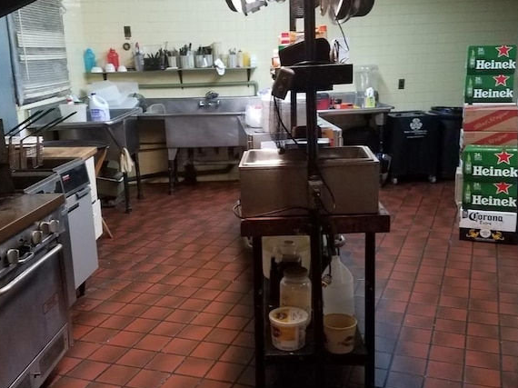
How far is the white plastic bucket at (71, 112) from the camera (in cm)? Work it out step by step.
Edge pixels: (60, 112), (86, 112)
Physical span ≈ 23.5 cm
Span in pixels = 86 − 60 = 26 px
Focal length ≈ 520 px
Distance = focal length × physical span ÷ span in pixels = 520 × 23.5 ÷ 26 = 470.0 cm
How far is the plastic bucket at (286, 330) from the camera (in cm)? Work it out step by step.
Edge pixels: (289, 307), (289, 352)
Physical span ≈ 17.8 cm
Span in pixels = 352 − 307 = 45 px
Distance = focal length × physical span ÷ span in pixels = 520 × 17.8 ÷ 45 = 205.7 cm
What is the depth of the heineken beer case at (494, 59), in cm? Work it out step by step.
Edge pixels: (466, 59), (516, 59)
Physical span ≈ 36.2 cm
Span in pixels = 516 − 466 = 50 px
Distance = focal length × physical span ÷ span in pixels = 520 × 36.2 ÷ 50 = 376.5 cm
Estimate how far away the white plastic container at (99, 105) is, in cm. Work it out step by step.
Edge pixels: (97, 94), (97, 122)
Physical span ≈ 24.3 cm
Span in pixels = 122 − 94 = 28 px
Distance = focal length × physical span ÷ span in pixels = 520 × 24.3 ÷ 28 = 451.3 cm
